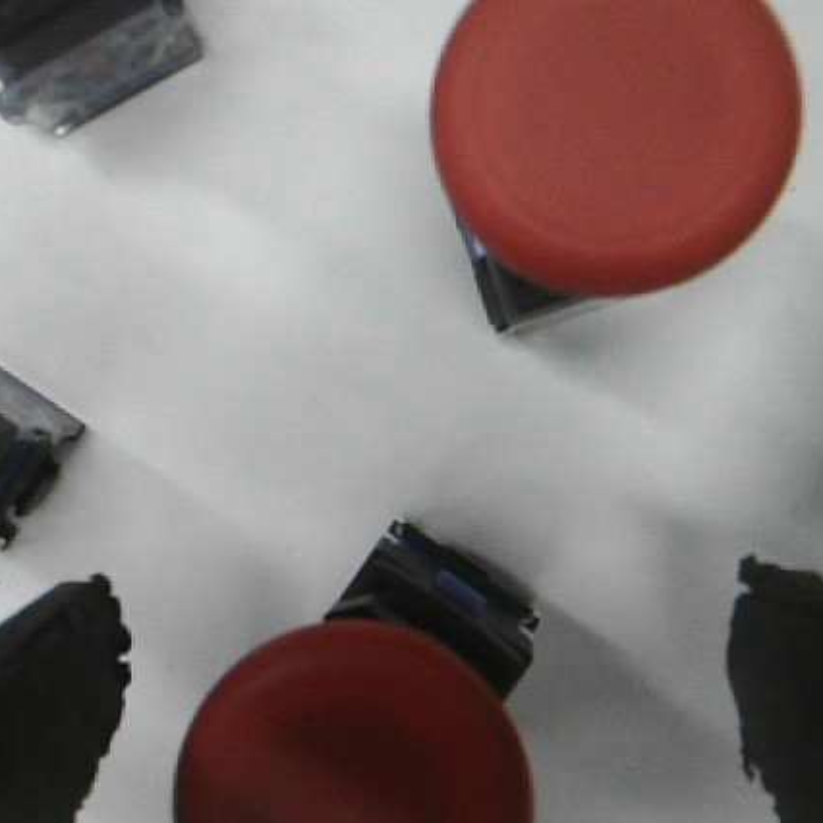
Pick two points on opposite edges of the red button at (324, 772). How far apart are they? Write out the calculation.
True size ≈ 3.8 cm
Endpoints: (176, 772), (530, 772)
Apparent size = 530 − 176 = 354 px
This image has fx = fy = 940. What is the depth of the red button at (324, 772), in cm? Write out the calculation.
Depth = focal length × true size ÷ apparent size = 940 × 3.8 ÷ 354 = 10.1 cm
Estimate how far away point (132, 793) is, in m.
0.179
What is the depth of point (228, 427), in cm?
17.7
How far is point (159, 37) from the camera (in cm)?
16.4
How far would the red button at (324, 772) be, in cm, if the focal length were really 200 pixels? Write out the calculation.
Depth = focal length × true size ÷ apparent size = 200 × 3.8 ÷ 354 = 2.1 cm
